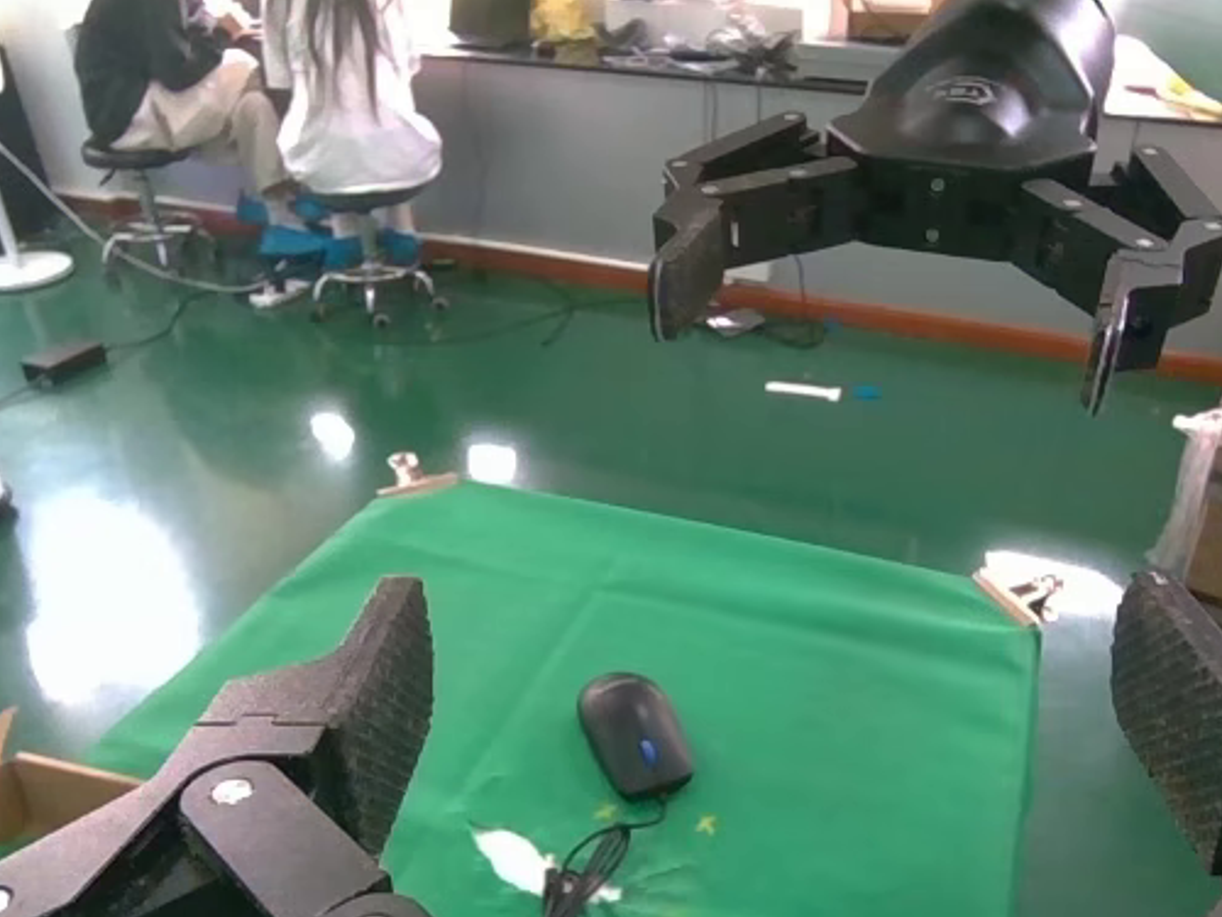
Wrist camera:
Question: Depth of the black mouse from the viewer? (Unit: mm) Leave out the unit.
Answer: 678

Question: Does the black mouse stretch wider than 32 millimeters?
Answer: Yes

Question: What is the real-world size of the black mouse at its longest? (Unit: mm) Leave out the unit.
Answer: 85

